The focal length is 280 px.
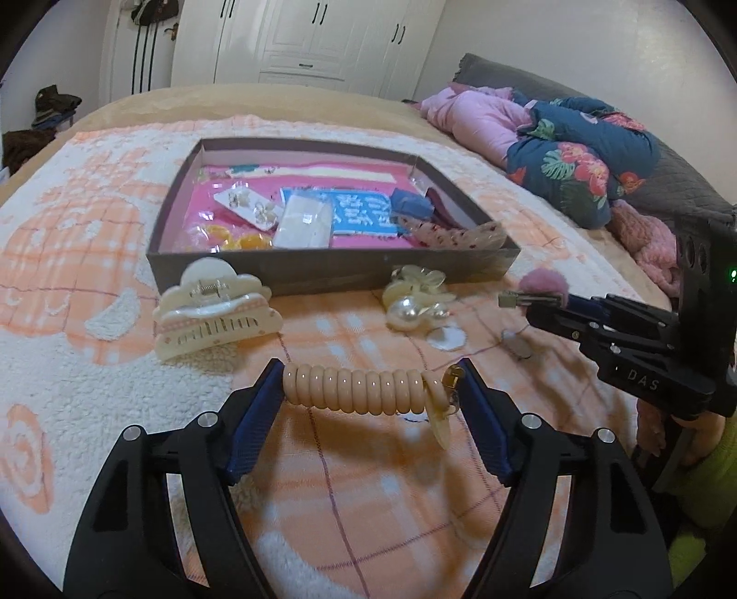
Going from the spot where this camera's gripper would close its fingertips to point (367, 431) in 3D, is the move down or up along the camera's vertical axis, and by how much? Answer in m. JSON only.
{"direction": "down", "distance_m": 0.030}

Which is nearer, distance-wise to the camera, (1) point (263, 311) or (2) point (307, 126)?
(1) point (263, 311)

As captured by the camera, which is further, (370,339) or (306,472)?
(370,339)

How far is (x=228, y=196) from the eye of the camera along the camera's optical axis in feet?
0.708

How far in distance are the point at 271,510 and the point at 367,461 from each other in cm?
4.9

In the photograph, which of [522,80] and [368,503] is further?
[522,80]

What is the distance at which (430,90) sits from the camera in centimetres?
220.6

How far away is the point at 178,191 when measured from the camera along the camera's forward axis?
18.7 cm

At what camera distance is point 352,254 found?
0.170m

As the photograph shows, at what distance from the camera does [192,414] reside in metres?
0.103

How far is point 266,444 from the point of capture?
0.106 metres

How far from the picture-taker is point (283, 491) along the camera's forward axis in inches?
3.63

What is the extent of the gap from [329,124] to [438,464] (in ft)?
2.137

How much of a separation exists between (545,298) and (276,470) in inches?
7.16

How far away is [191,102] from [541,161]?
1009mm

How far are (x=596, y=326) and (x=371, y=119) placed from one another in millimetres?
833

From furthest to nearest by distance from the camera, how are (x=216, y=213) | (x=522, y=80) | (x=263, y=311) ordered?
(x=522, y=80), (x=216, y=213), (x=263, y=311)

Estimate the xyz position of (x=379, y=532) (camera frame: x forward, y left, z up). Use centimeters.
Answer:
(8.8, -0.5, -10.0)

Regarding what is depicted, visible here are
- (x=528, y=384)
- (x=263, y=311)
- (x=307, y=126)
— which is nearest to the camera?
(x=263, y=311)

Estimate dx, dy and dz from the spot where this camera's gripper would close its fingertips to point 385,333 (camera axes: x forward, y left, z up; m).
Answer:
(0.045, -0.011, 0.010)

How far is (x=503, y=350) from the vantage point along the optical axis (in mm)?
191

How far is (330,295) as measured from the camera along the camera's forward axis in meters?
0.189

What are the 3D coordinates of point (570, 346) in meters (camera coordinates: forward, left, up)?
(0.211, -0.187, -0.048)

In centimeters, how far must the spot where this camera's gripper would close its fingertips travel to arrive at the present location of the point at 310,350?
3.9

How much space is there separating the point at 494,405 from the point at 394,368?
0.266 feet

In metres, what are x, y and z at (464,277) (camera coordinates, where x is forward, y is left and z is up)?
(0.236, -0.083, 0.014)

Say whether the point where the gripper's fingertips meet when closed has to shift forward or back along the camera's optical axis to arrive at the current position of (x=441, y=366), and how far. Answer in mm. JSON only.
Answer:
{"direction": "forward", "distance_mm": 35}
